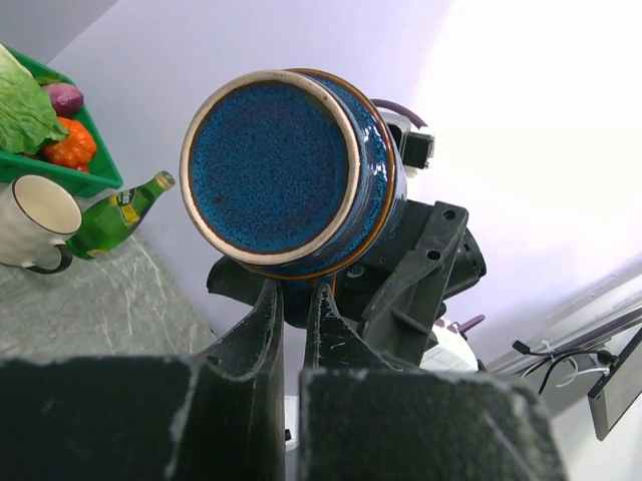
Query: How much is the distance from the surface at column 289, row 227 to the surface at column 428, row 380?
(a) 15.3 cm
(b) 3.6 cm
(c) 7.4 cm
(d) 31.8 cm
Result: (c) 7.4 cm
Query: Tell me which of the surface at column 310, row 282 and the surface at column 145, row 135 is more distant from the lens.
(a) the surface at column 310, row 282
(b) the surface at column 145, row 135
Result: (b) the surface at column 145, row 135
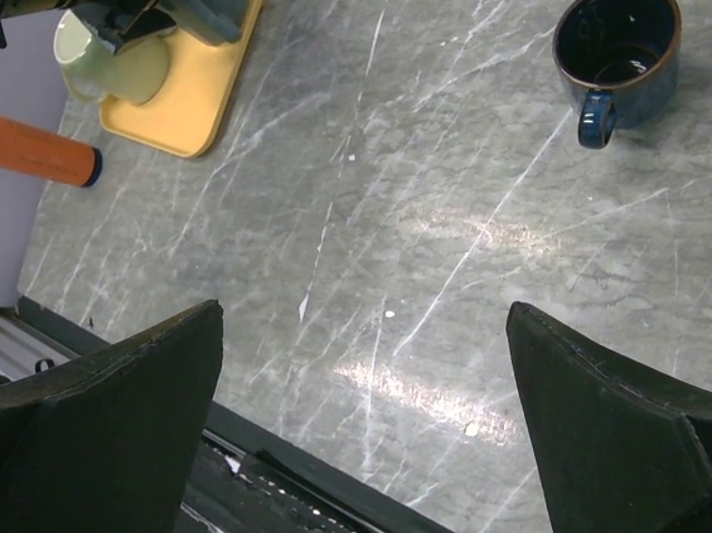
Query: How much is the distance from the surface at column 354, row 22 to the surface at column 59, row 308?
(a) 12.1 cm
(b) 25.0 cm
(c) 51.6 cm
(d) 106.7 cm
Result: (c) 51.6 cm
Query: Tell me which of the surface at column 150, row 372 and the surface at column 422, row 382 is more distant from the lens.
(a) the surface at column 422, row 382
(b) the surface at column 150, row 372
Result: (a) the surface at column 422, row 382
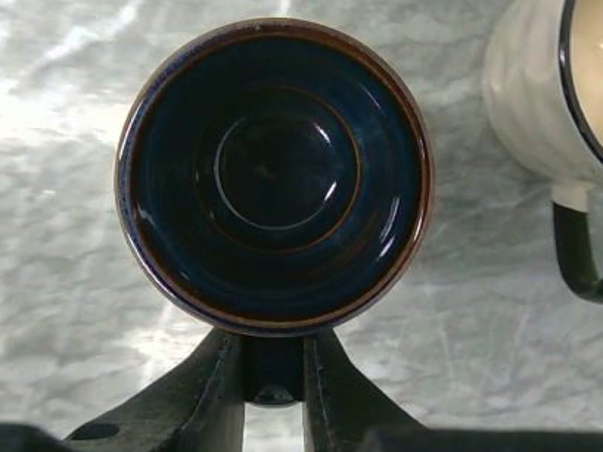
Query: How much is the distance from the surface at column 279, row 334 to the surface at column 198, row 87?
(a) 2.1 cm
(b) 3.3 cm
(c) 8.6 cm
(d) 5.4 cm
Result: (d) 5.4 cm
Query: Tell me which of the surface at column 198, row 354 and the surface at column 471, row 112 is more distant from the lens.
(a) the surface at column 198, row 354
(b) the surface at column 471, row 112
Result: (b) the surface at column 471, row 112
